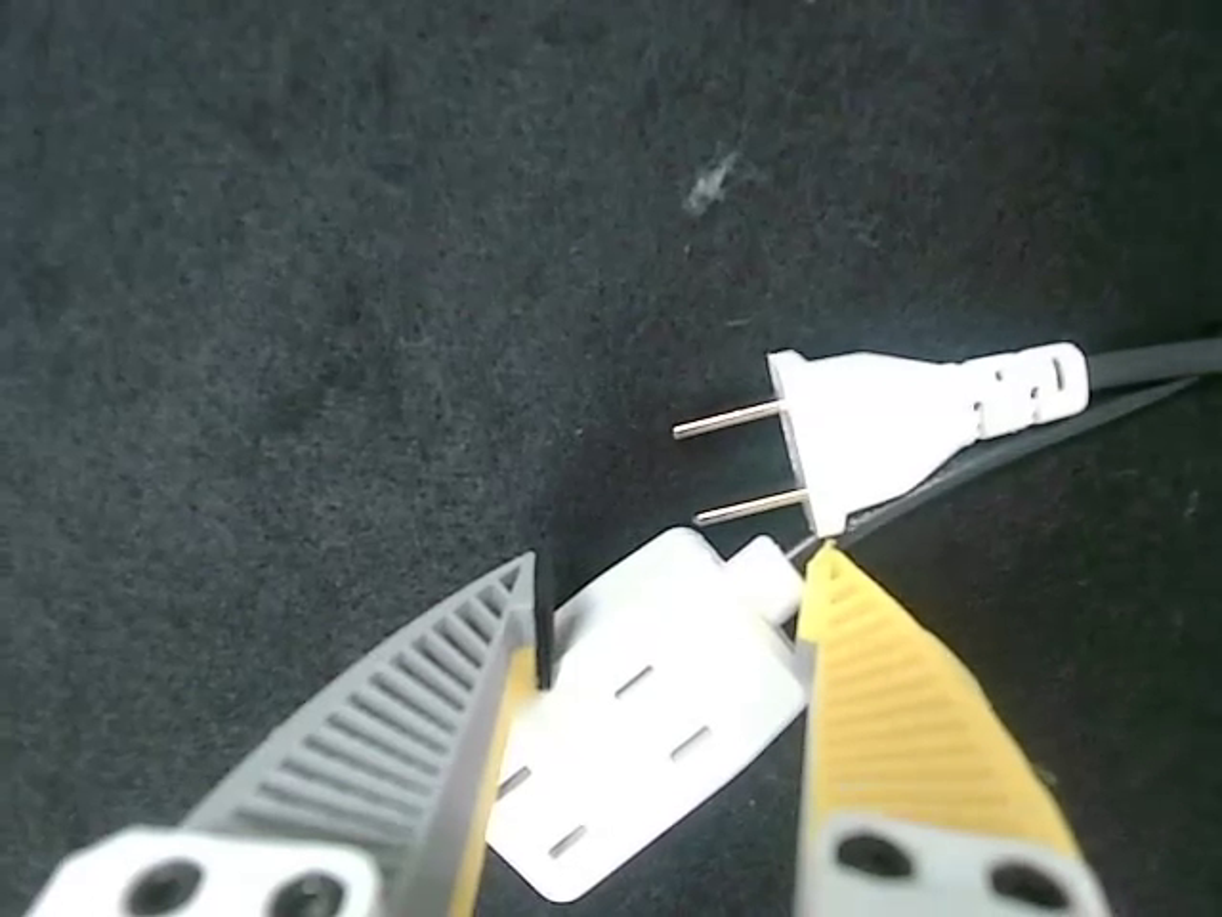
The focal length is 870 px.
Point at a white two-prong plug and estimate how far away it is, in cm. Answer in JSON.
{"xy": [871, 421], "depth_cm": 11.1}
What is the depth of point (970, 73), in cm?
11.1
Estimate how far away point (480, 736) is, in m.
0.095
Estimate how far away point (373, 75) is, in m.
0.115
